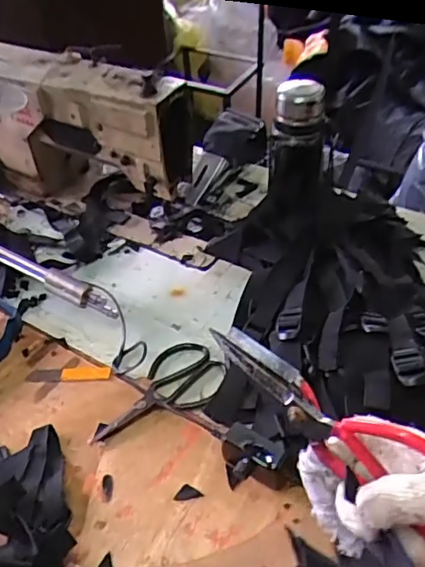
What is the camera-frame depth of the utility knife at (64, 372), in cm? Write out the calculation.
Edges: (27, 376), (112, 371)
Physical size across the view ≈ 11.1 cm
Apparent size = √((112 - 27)² + (376 - 371)²) = 85 px
Focal length ≈ 550 px
Depth = focal length · physical size / apparent size = 550 · 11.1 / 85 = 71.8 cm
